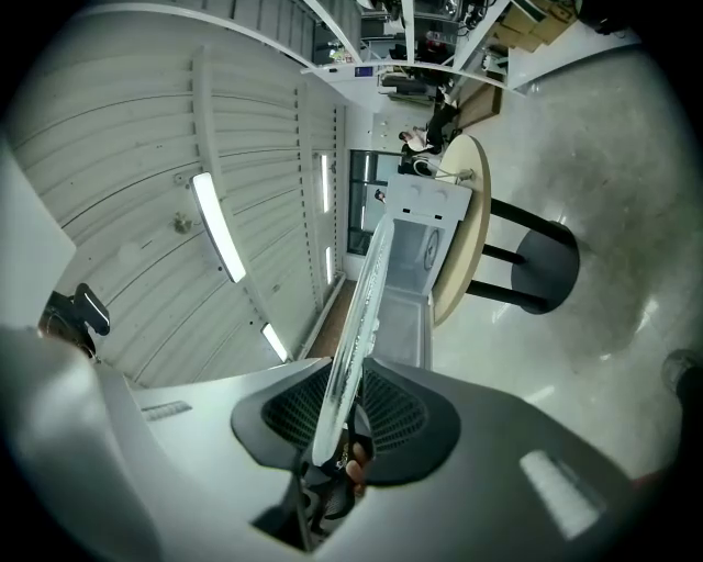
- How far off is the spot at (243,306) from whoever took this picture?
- 245 cm
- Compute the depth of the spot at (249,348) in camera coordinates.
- 274 cm
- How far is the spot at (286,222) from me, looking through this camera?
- 300 cm
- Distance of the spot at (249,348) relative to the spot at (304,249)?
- 249 cm
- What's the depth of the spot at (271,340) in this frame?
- 276 cm
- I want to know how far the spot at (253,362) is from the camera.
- 286 cm
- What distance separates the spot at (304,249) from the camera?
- 393 cm
